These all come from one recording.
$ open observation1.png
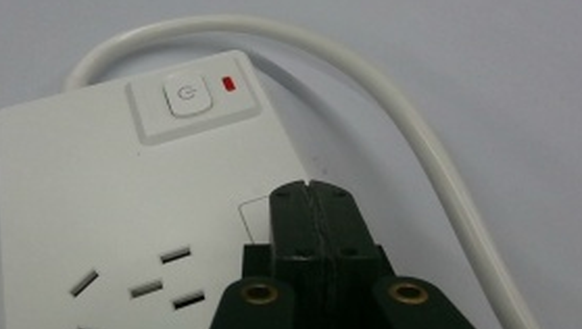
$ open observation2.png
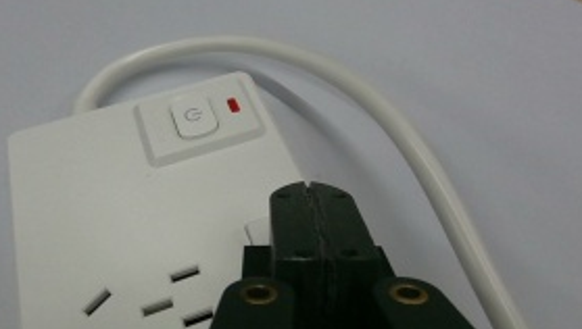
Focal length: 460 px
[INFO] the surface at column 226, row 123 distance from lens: 14.6 centimetres
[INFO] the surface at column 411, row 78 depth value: 20.2 centimetres
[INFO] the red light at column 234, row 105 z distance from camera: 15.2 centimetres
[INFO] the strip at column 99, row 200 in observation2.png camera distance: 13.0 centimetres
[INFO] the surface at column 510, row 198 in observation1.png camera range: 15.8 centimetres
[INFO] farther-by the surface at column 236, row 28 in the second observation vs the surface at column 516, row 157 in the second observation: 4.3 centimetres
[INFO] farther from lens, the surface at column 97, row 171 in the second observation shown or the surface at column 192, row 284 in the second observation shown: the surface at column 97, row 171 in the second observation shown
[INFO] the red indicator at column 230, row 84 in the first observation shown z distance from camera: 14.7 centimetres
